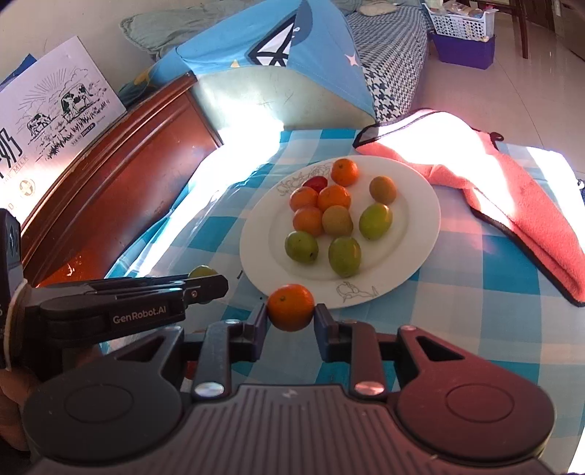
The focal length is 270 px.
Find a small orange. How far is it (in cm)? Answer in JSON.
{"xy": [291, 307], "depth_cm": 12.8}
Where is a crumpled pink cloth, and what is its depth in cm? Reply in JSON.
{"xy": [512, 190], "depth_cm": 17.2}
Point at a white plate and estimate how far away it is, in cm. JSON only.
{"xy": [421, 204], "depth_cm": 23.2}
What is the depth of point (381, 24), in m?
0.795
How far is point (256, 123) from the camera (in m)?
0.470
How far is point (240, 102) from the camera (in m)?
0.441
